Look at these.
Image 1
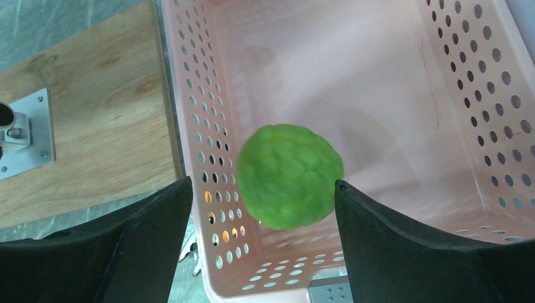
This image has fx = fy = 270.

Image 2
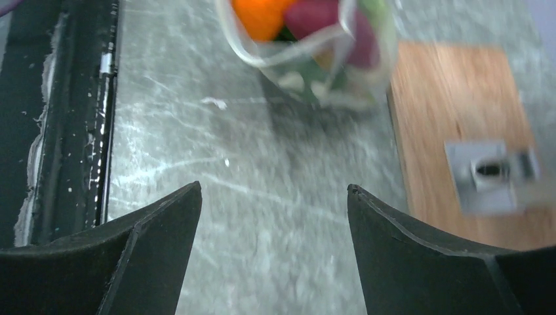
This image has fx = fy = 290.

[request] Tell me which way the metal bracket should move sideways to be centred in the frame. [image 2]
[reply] left
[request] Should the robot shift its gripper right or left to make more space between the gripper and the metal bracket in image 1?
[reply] right
